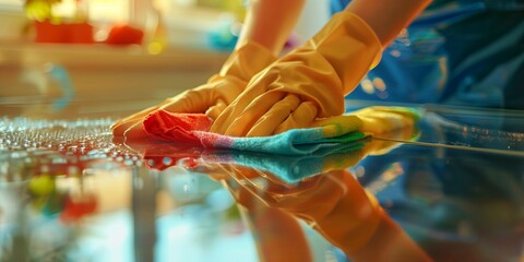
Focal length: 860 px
(1) Estimate the true distance between the spot at (277,37) and the yellow rubber glove at (305,81).
A) 94 centimetres
B) 162 centimetres
C) 55 centimetres
D) 32 centimetres
Solution: D)
(2) Depth of the yellow rubber glove at (305,81) from the viewer?
A) 111 centimetres
B) 220 centimetres
C) 437 centimetres
Solution: A)
(3) Depth to the spot at (317,140), please.
A) 56 centimetres
B) 103 centimetres
C) 191 centimetres
D) 30 centimetres
Solution: B)
